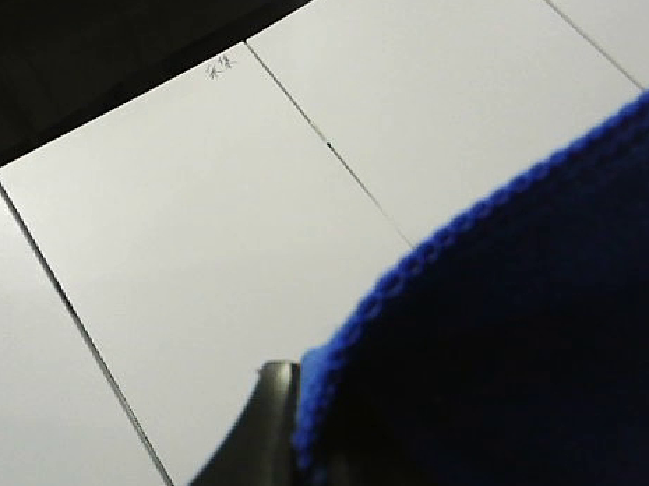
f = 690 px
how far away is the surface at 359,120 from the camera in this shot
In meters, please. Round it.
0.91 m
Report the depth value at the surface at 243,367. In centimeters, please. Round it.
79 cm
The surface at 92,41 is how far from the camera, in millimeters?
2539 mm
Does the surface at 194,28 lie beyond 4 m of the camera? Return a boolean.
false
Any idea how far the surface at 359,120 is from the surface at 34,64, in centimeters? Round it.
198 cm
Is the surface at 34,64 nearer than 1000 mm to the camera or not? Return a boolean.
false
